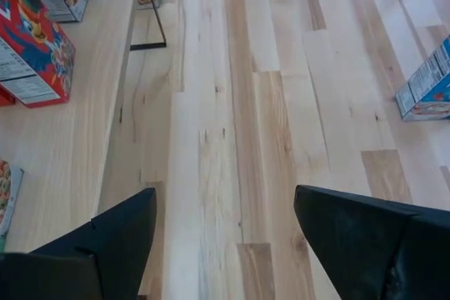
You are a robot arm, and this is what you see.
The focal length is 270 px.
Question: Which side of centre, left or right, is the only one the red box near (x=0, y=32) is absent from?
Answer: right

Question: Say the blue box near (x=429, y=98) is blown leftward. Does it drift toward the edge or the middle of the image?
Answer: the middle

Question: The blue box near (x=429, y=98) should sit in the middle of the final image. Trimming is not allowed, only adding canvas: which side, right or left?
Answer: right

